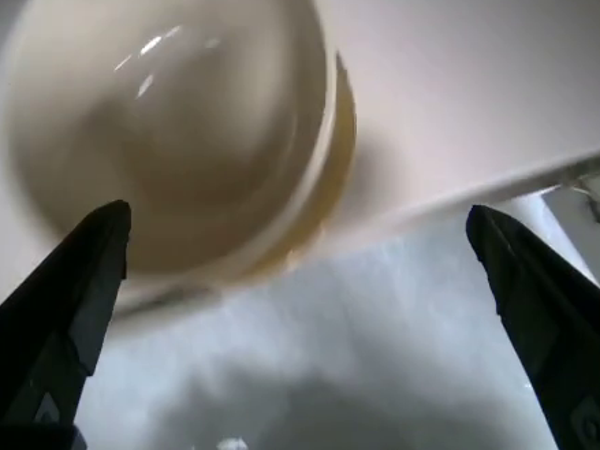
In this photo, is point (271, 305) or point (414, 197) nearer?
point (414, 197)

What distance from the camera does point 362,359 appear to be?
2.095ft

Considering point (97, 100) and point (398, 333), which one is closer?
point (97, 100)

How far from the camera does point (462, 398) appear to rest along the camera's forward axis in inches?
23.75

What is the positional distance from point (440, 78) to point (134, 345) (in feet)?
2.195

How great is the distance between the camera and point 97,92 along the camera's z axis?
0.233 meters

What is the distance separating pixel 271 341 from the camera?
26.52 inches

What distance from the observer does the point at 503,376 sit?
1.941ft

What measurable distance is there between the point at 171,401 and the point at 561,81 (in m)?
0.692

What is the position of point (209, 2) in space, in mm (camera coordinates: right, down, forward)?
(-45, -110, 219)

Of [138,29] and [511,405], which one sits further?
[511,405]

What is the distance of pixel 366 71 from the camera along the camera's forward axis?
238 millimetres

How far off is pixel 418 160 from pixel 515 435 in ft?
1.677

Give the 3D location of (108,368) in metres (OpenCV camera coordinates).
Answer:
(-0.326, 0.244, 0.740)

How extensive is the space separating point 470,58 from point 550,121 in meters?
0.048

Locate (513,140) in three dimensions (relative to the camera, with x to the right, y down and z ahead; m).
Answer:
(0.101, -0.040, 0.221)

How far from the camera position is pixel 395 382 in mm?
626

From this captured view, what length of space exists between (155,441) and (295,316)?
322mm

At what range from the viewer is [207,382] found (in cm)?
69.7

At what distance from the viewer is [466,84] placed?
0.228m

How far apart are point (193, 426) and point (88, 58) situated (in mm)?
629
